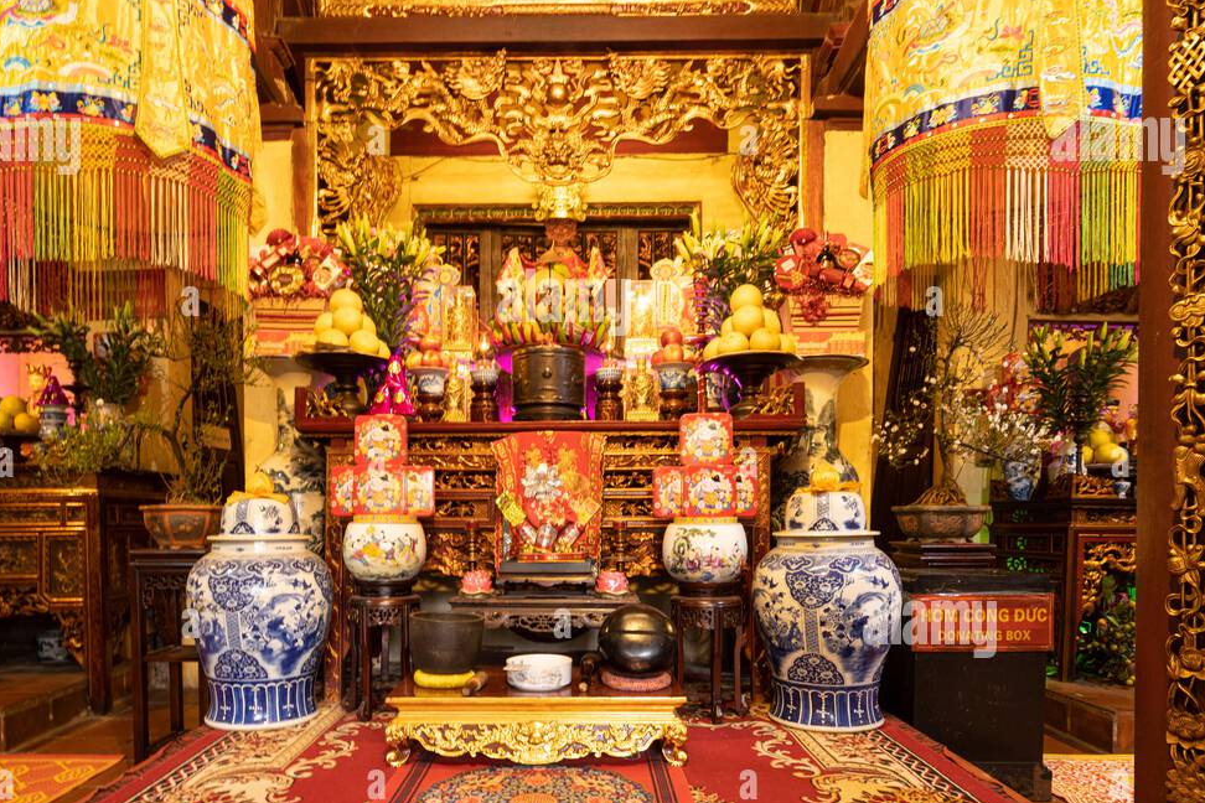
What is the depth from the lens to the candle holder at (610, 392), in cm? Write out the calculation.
Opposite edges: (608, 363), (608, 421)
Physical size across the view ≈ 27.0 cm
Size in pixels = 421 − 363 = 58 px
Focal length ≈ 950 px
Depth = focal length × physical size / size in pixels = 950 × 27.0 / 58 = 442.2 cm
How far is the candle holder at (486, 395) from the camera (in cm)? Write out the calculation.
Opposite edges: (485, 360), (484, 422)
Physical size across the view ≈ 28.8 cm
Size in pixels = √((485 − 484)² + (422 − 360)²) = 62 px
Depth = focal length × physical size / size in pixels = 950 × 28.8 / 62 = 441.3 cm
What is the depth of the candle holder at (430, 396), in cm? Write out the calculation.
Opposite edges: (427, 365), (427, 421)
Physical size across the view ≈ 25.4 cm
Size in pixels = 421 − 365 = 56 px
Depth = focal length × physical size / size in pixels = 950 × 25.4 / 56 = 430.9 cm
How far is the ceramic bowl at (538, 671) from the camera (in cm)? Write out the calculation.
Opposite edges: (504, 673), (572, 673)
Physical size across the view ≈ 21.9 cm
Size in pixels = 572 − 504 = 68 px
Depth = focal length × physical size / size in pixels = 950 × 21.9 / 68 = 306.0 cm
